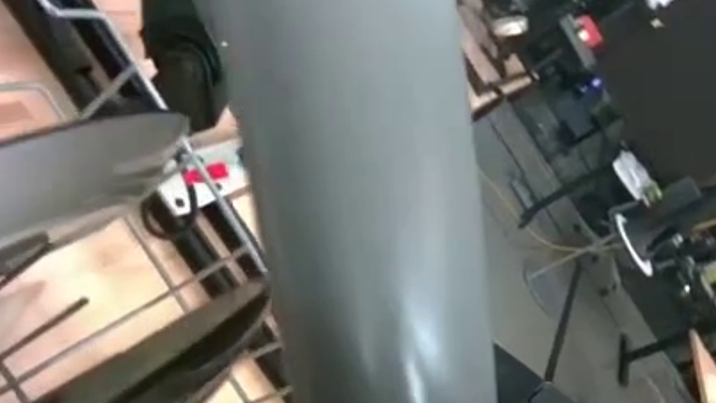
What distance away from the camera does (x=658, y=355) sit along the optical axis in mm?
4443

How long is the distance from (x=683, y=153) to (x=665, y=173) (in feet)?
0.602

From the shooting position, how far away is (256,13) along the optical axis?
0.056m

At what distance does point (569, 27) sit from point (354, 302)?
10.332 ft

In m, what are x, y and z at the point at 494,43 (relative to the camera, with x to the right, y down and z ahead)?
(0.504, -0.577, 2.143)

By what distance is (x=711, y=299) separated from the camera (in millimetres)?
3690

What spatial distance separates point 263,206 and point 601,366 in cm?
413.5

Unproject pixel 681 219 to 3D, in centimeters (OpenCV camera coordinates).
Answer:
(191.6, 10.3, 332.9)

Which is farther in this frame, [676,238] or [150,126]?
[676,238]

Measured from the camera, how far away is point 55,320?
405 millimetres

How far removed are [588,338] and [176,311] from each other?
12.585 ft

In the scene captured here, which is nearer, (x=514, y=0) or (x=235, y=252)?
(x=235, y=252)

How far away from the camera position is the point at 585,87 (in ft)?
14.313

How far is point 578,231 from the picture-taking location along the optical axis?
4394 millimetres

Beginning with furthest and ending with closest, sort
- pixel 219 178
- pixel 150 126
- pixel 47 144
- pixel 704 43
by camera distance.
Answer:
1. pixel 704 43
2. pixel 219 178
3. pixel 150 126
4. pixel 47 144

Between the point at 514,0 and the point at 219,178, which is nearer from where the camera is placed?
the point at 219,178

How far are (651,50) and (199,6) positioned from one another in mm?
4522

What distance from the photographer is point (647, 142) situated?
4229mm

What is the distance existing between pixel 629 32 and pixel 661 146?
0.876 meters

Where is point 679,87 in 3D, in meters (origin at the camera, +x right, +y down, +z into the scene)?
(2.353, -0.831, 4.171)

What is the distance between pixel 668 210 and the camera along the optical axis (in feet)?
10.996

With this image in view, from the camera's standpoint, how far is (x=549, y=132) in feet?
14.785

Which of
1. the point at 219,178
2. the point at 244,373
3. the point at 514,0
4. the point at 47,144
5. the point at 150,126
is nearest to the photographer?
the point at 47,144
